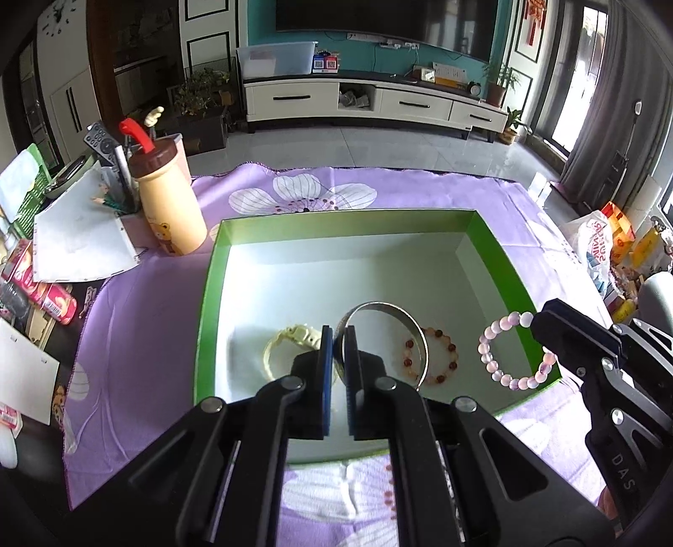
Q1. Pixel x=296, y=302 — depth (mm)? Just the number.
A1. 260

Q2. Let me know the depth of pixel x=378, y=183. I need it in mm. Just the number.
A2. 409

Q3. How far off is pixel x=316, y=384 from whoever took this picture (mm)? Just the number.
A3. 81

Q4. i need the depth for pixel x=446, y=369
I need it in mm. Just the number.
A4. 218

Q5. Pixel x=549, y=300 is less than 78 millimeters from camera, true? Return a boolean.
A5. false

